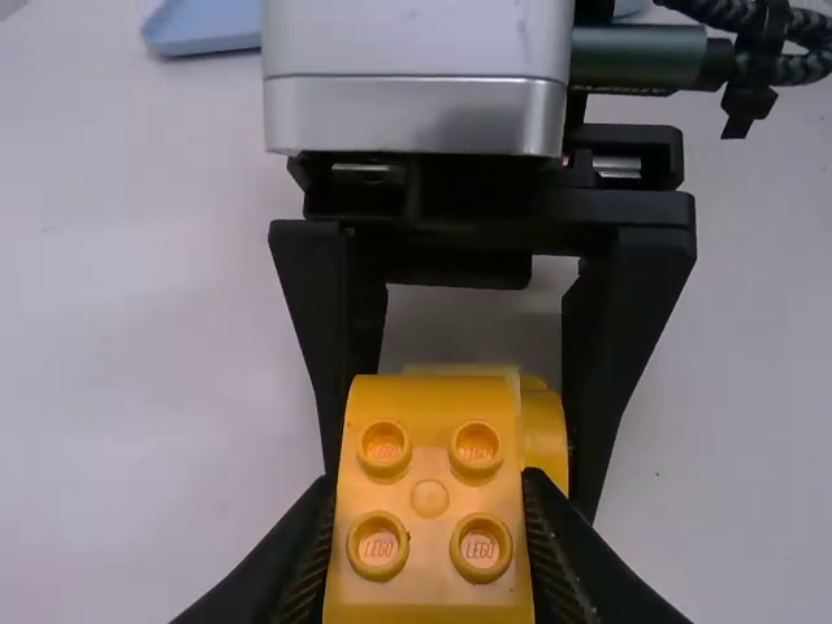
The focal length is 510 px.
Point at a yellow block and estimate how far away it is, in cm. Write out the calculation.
Location: (429, 536)
Endpoints: (337, 499), (521, 499)
Size in pixels = 521 - 337 = 184 px
Real size ≈ 3.1 cm
Distance from the camera = focal length * real size / size in pixels = 510 * 3.1 / 184 = 8.6 cm
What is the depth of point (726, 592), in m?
0.132
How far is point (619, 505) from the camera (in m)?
0.148
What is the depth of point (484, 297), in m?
0.203
